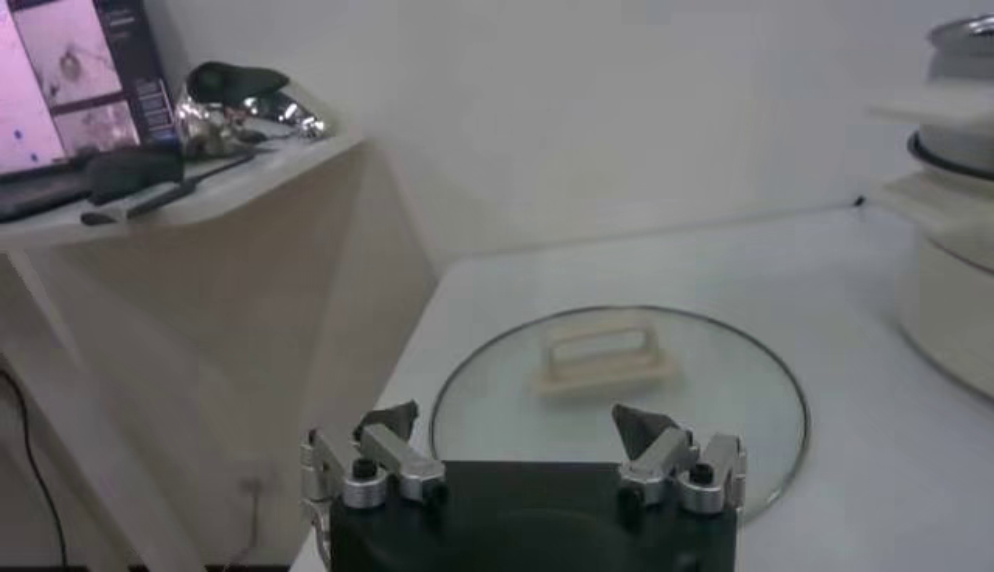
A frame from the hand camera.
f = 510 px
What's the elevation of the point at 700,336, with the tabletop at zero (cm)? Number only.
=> 0.0
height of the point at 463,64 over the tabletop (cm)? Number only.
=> 25.0
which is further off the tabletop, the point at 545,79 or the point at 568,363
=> point at 545,79
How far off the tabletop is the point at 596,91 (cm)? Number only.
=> 19.0
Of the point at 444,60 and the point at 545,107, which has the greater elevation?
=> point at 444,60
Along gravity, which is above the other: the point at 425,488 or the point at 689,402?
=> point at 425,488
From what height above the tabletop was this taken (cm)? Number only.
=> 27.7
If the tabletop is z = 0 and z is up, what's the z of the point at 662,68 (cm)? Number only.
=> 20.2
